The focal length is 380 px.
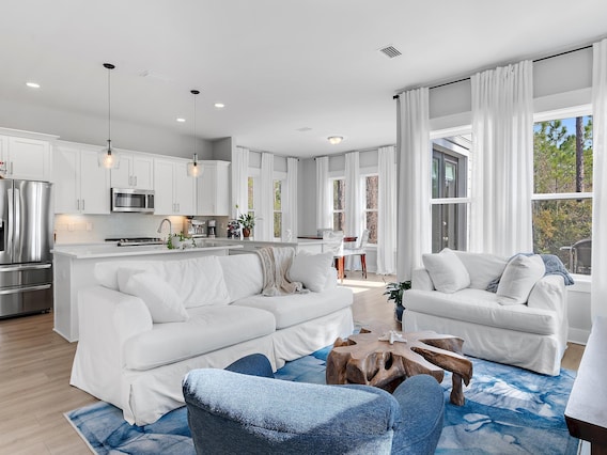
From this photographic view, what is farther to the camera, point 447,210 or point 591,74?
point 447,210

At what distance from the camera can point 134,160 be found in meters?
6.12

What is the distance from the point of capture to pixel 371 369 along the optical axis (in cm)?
219

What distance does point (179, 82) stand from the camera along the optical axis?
14.6 feet

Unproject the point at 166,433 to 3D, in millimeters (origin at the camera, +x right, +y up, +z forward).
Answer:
(-759, -1135, 2045)

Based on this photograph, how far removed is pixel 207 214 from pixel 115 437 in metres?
5.27

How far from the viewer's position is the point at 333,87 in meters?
4.67

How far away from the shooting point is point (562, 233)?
3.97 meters

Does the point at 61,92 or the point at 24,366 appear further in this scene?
the point at 61,92

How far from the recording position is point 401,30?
3.32m

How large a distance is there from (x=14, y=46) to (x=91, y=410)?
11.3ft

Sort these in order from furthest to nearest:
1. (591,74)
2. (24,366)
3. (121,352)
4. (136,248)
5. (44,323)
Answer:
(136,248) → (44,323) → (591,74) → (24,366) → (121,352)

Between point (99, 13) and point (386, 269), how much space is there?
6.85 meters

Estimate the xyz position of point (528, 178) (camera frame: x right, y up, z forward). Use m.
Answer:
(2.33, 0.50, 3.97)

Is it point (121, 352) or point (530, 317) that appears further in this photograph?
point (530, 317)

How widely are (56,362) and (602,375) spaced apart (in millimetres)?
3629

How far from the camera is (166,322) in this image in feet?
8.36

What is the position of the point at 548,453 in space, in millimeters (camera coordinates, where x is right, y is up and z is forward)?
(1232, -1138, 1933)

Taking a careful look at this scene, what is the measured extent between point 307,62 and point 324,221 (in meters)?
5.72

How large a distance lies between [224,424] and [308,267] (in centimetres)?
299

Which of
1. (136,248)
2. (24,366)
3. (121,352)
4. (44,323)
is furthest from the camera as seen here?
(136,248)

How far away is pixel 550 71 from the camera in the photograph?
387 centimetres

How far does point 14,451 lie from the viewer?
188cm
